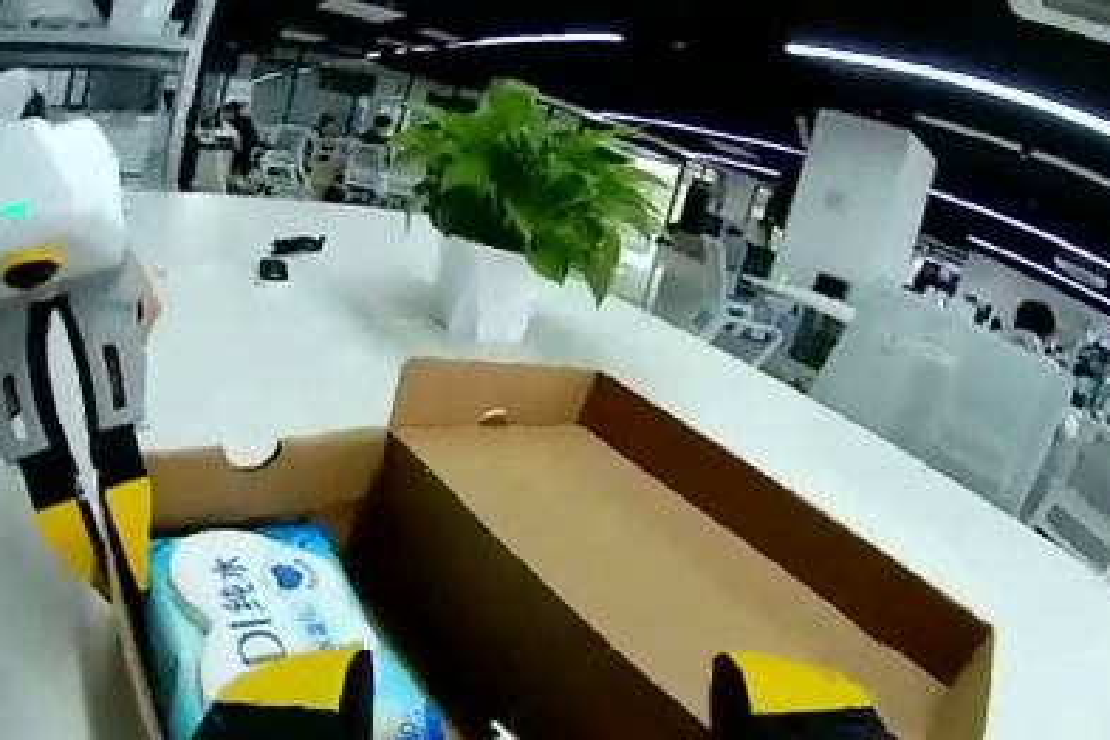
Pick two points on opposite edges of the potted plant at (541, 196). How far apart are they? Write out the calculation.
Real span ≈ 25.3 cm
Opposite edges: (444, 234), (629, 163)
Span in the image = √((629 − 444)² + (234 − 163)²) = 198 px
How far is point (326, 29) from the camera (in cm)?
457.0
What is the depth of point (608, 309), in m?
1.207
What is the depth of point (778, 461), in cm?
65.4
